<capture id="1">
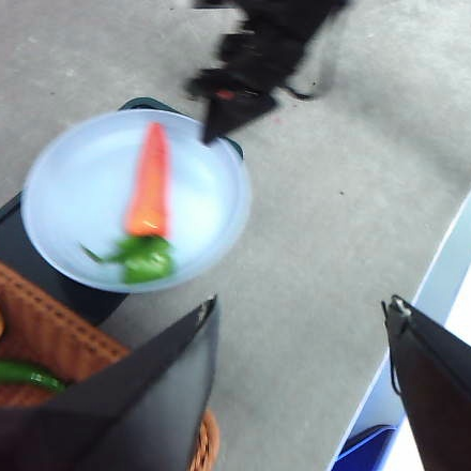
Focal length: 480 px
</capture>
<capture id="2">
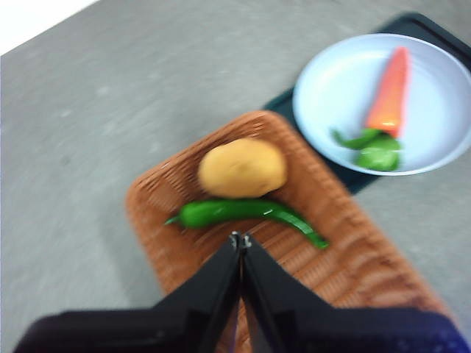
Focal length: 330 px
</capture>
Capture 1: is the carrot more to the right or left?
left
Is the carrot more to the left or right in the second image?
right
